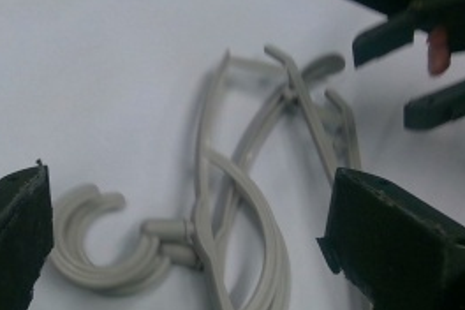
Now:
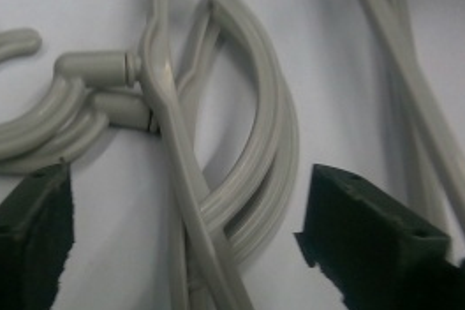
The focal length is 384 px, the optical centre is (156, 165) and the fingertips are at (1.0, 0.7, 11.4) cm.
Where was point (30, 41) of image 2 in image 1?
[119, 201]
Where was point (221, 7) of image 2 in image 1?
[240, 183]
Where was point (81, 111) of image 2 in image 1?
[155, 255]
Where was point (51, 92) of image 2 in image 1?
[139, 245]
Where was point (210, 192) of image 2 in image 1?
out of view
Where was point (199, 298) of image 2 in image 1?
out of view
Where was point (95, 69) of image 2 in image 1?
[166, 231]
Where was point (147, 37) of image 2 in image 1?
[196, 209]
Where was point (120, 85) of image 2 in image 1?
[180, 240]
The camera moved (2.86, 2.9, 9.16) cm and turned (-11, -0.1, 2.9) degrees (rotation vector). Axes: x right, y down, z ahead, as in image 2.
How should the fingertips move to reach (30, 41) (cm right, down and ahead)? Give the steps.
In image 1: (119, 201)
Lens distortion: small
Without the rotation = (119, 201) rotated by (11, 0.1, -2.9) degrees = (120, 129)
Shift in x = 120 − 30 = 90 px
Pixels from centre = 120 − 156 = -36 px
Depth = (focal length × move right − pixels from centre × move ahead) / shift = (384 × 2.86 − (-36) × 9.16) / 90 = (1098.24 − (-329.76)) / 90 = 1428 / 90 = 15.9 cm
Right of the camera = (x − centre x) × depth / focal length = (30 − 156) × 15.9 / 384 = -5.2 cm
Down from the camera = (y − centre y) × depth / focal length = (41 − 165) × 15.9 / 384 = -5.1 cm
From the fingertips = (right, down, depth) − fingertips = (-5.2, -5.1, 15.9) − (1.0, 0.7, 11.4) = (-6.2, -5.8, 4.5) cm
If I closed now, would that point be between the fingertips? no
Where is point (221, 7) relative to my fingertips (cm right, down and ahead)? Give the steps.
In image 1: (240, 183)
Lens distortion: small
Without the rotation = (240, 183) rotated by (11, 0.1, -2.9) degrees = (241, 105)
Shift in y = 105 − 7 = 98 px
Pixels from centre = 105 − 165 = -60 px
Depth = (focal length × move down − pixels from centre × move ahead) / shift = (384 × 2.9 − (-60) × 9.16) / 98 = (1113.6 − (-549.6)) / 98 = 1663.2 / 98 = 17.0 cm
Right of the camera = (x − centre x) × depth / focal length = (221 − 156) × 17.0 / 384 = 2.9 cm
Down from the camera = (y − centre y) × depth / focal length = (7 − 165) × 17.0 / 384 = -7.0 cm
From the fingertips = (right, down, depth) − fingertips = (2.9, -7.0, 17.0) − (1.0, 0.7, 11.4) = (1.9, -7.7, 5.6) cm
If I closed now, would that point be between the fingertips? no
